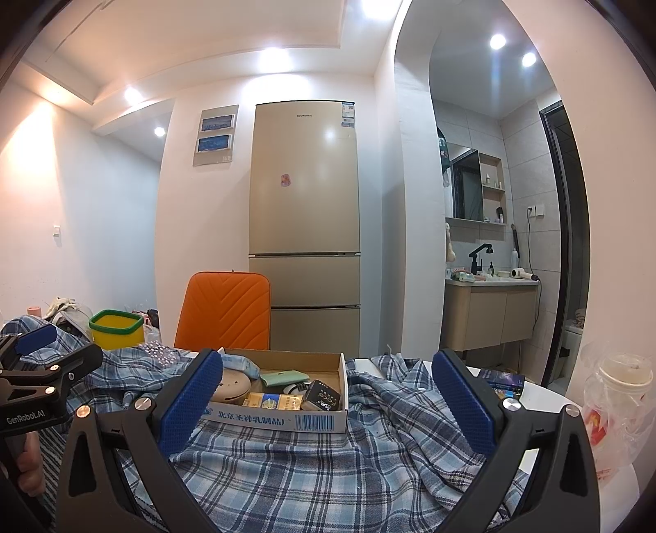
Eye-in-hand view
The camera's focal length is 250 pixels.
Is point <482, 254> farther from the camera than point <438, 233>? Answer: Yes
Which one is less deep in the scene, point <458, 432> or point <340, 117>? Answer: Point <458, 432>
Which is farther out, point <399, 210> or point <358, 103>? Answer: Point <358, 103>
